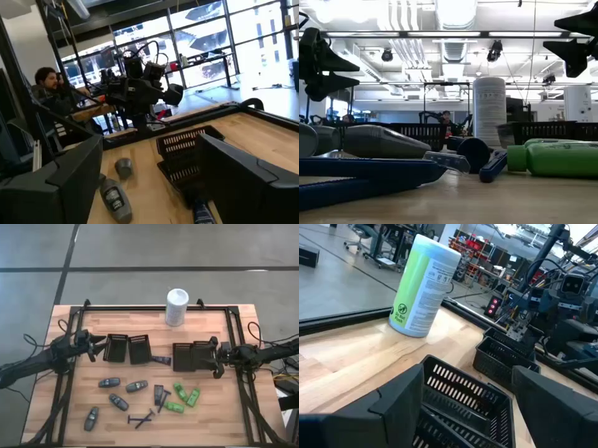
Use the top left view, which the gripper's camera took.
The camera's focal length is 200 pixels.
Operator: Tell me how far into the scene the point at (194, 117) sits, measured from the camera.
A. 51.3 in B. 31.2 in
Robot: B.
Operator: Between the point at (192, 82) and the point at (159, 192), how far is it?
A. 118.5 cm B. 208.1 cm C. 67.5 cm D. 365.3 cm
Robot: D.
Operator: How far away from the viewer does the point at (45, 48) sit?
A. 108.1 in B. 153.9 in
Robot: A.
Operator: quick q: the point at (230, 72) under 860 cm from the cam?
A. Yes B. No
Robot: A.
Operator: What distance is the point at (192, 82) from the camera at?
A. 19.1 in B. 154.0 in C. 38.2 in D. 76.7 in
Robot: B.
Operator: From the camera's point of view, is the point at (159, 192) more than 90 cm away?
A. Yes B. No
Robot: B.
